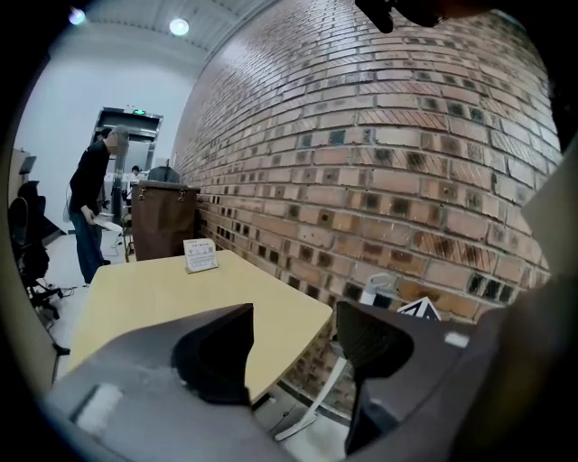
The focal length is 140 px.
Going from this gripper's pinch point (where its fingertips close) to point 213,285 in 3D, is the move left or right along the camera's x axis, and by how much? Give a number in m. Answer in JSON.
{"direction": "left", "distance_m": 0.252}

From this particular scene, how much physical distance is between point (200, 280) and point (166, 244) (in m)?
0.50

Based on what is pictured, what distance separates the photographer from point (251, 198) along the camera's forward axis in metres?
0.56

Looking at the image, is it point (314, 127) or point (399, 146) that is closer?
point (399, 146)

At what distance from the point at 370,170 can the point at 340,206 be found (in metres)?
0.12

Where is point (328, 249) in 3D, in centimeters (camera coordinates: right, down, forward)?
(10.1, 4.4, 37.4)

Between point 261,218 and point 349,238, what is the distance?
1.117ft

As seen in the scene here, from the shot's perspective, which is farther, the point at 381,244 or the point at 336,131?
the point at 336,131

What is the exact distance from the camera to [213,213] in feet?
2.62

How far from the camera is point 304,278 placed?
425 millimetres

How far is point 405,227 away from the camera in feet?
0.84

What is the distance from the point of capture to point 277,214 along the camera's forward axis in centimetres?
47.6

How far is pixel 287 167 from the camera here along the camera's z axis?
0.44 meters

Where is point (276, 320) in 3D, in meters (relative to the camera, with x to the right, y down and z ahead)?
(-0.038, 0.211, 0.296)

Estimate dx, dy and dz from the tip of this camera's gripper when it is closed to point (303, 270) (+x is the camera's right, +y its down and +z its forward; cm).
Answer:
(2.9, 6.3, 31.5)

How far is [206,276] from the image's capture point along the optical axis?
408 mm

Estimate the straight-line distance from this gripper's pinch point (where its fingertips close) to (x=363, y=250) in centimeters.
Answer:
26.8

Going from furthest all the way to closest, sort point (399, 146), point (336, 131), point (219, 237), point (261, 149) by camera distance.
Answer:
point (219, 237) > point (261, 149) > point (336, 131) > point (399, 146)

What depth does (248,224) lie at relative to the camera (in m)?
0.58

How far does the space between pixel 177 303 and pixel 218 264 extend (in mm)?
234

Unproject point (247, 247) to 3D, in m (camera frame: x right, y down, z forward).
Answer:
(-0.205, 0.063, 0.596)

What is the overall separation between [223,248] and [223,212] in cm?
20.9

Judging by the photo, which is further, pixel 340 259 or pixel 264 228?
pixel 264 228

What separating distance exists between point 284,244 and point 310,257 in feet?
0.35

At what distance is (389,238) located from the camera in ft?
0.92

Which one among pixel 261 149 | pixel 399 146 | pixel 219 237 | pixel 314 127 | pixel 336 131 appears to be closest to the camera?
pixel 399 146

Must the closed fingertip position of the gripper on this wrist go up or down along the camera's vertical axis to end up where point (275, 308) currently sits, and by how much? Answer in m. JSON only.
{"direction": "down", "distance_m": 0.148}
